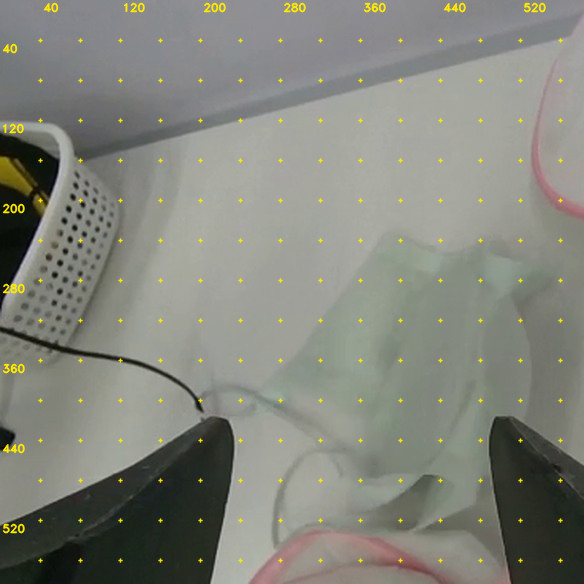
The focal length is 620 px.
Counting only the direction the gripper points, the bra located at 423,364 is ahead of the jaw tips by 17cm.
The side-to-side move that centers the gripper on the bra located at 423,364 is 4cm right.
